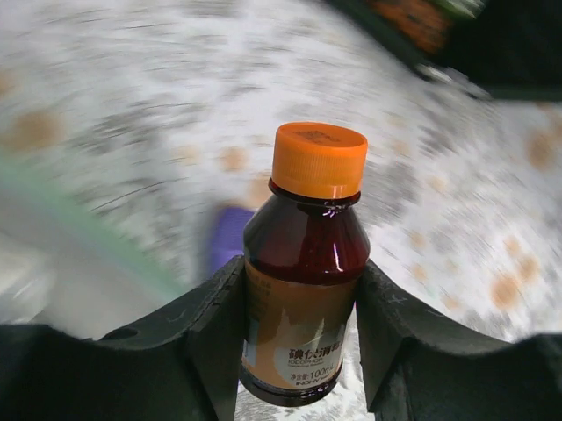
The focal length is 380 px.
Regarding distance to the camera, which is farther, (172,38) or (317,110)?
(317,110)

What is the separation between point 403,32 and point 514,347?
349 millimetres

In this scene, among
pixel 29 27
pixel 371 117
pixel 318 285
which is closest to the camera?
pixel 318 285

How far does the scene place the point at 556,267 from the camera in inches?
17.30

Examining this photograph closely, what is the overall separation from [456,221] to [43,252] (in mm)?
379

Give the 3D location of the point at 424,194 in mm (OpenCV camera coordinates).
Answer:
(149, -17, 381)

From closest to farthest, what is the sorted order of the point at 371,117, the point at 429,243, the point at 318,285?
the point at 318,285, the point at 371,117, the point at 429,243

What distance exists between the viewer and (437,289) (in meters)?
0.39

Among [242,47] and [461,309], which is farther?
[461,309]

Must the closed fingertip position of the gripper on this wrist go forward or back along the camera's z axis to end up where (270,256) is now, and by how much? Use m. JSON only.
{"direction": "back", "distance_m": 0.034}

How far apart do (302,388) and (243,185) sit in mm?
221

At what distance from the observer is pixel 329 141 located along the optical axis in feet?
0.36

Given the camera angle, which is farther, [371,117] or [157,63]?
[371,117]

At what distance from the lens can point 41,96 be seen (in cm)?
28.7

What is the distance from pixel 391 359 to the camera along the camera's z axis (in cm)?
8.1

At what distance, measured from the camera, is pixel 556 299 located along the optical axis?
0.44m

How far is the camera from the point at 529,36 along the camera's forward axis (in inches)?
12.98

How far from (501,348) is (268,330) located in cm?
9.0

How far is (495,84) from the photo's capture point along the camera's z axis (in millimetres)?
324

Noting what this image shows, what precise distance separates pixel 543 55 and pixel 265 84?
245 millimetres

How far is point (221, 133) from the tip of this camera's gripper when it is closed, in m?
0.20

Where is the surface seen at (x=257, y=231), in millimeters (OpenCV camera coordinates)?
(-7, 7, 121)

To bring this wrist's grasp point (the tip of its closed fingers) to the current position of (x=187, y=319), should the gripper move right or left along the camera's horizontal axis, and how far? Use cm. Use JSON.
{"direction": "left", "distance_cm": 2.8}

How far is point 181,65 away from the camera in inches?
12.22

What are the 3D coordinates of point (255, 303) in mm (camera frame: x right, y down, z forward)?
(-8, 31, 124)

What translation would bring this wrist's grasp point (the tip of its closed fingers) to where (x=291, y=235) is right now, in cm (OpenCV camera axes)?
(-0.5, -1.3, -3.5)
